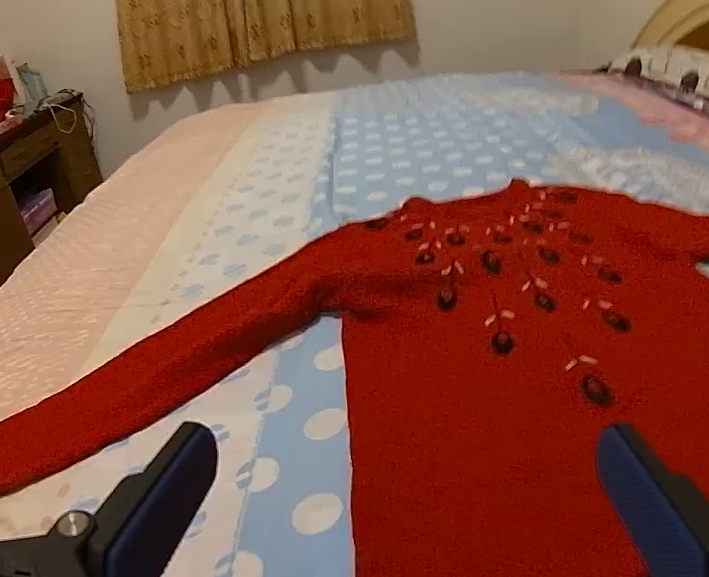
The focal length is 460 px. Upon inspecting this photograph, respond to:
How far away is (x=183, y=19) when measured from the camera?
187.9cm

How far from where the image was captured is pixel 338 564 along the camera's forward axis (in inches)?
8.19

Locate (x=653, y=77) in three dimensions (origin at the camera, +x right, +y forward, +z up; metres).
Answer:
(0.892, 1.057, 0.659)

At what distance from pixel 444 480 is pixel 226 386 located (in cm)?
19.8

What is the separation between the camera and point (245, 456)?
0.289 m

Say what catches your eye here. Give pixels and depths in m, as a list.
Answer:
- bed (283, 175): 0.754 m
- small red knit sweater (529, 443): 0.245 m
- patterned pillow (684, 74): 0.928 m

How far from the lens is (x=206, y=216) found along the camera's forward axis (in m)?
0.666

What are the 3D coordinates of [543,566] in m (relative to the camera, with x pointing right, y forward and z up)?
(0.087, 0.174, -0.133)

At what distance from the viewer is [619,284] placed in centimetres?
36.6

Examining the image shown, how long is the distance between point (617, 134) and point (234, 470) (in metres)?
0.871

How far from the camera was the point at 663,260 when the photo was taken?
38.8 centimetres

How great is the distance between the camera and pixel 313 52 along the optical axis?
2079 millimetres

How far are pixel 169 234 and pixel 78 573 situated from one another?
634 mm

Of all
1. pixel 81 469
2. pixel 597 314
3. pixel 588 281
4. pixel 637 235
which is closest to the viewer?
pixel 81 469

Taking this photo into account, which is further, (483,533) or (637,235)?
(637,235)

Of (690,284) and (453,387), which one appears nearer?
(453,387)

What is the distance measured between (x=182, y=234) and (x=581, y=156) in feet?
2.091

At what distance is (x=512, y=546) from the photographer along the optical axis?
189 mm
